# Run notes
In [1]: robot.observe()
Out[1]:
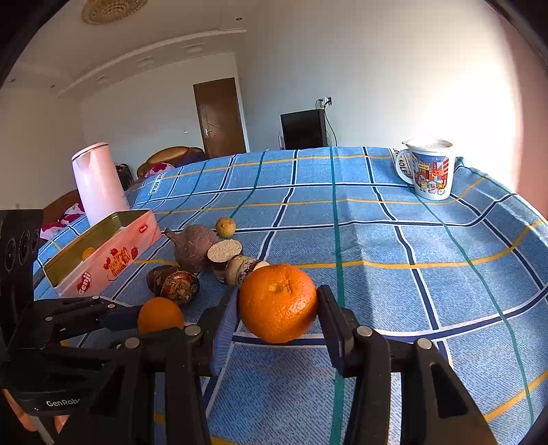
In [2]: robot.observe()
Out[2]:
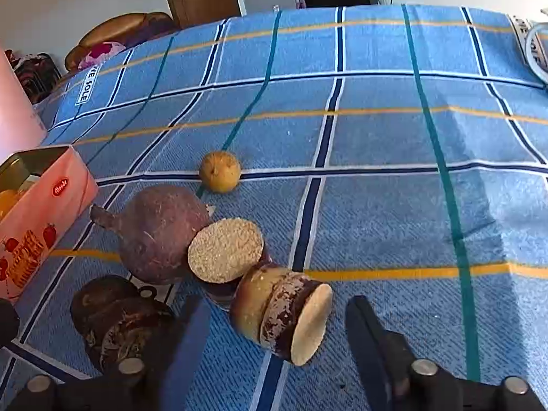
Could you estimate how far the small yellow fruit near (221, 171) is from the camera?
Roughly 197 millimetres from the viewpoint.
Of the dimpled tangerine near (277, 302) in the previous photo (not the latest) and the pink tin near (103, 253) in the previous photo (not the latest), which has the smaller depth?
The dimpled tangerine is in front.
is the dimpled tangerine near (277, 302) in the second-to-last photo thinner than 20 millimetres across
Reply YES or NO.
NO
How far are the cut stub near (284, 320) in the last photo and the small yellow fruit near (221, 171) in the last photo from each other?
117 millimetres
